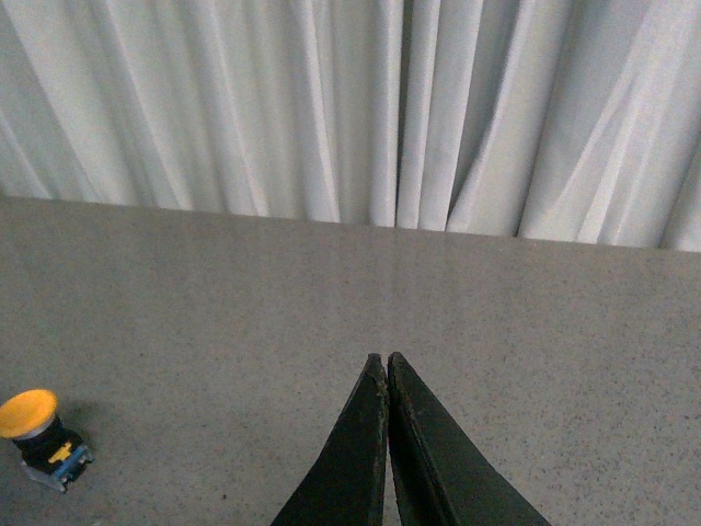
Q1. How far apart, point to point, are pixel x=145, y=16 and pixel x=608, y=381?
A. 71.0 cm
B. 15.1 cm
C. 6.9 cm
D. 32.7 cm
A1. A

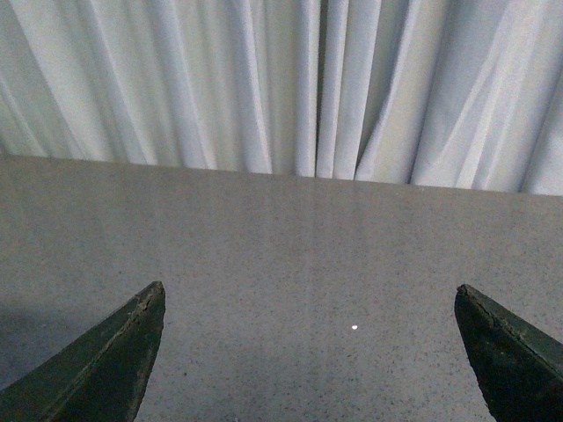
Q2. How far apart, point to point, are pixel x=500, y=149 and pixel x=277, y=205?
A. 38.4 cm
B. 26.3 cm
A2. A

